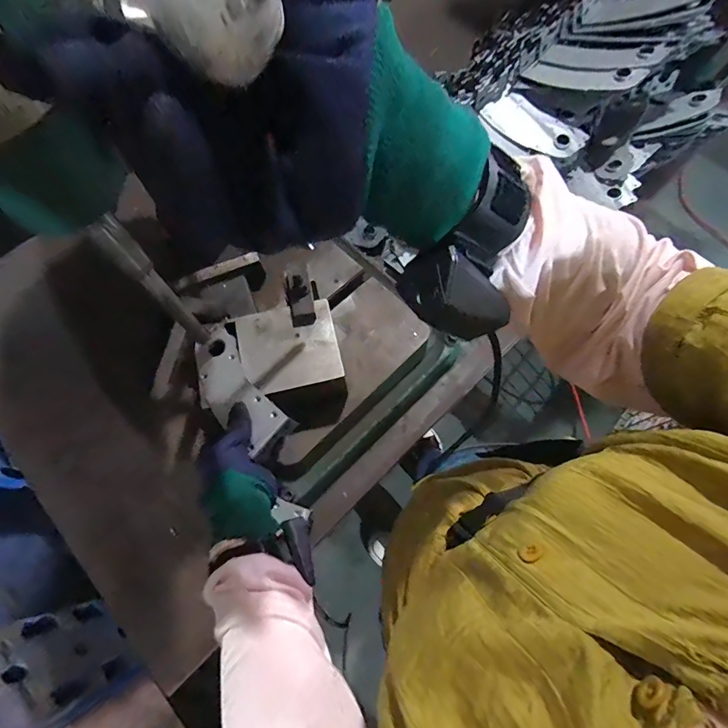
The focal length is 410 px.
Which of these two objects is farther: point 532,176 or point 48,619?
point 48,619

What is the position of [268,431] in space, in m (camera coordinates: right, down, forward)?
(-0.111, 0.079, 0.478)

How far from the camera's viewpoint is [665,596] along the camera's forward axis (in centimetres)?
18.2

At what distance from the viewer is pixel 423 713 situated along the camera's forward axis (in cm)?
20.4

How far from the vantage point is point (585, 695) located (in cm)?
16.8

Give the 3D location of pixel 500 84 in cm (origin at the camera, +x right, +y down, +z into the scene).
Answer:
(22.6, -46.4, 68.8)

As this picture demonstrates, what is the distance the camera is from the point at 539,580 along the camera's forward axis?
0.215 m

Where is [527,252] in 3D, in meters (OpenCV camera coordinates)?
(0.088, -0.060, 0.224)

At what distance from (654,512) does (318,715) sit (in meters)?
0.287

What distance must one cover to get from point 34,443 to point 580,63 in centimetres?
106.1

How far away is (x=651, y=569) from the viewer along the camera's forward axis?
19.3cm

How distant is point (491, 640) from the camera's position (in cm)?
20.2

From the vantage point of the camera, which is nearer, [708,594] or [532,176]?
[708,594]

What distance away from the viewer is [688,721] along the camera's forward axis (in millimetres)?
146

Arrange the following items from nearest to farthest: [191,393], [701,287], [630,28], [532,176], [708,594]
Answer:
[708,594] < [532,176] < [701,287] < [191,393] < [630,28]

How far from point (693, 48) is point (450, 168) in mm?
926

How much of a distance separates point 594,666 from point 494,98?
2.580 feet

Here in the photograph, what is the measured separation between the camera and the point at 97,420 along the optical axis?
677 millimetres

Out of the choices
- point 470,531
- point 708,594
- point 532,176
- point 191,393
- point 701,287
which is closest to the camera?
point 708,594

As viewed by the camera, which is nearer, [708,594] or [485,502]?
[708,594]

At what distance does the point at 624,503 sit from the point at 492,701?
0.384 feet

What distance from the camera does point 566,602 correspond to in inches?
7.85

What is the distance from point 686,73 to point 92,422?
1244 millimetres
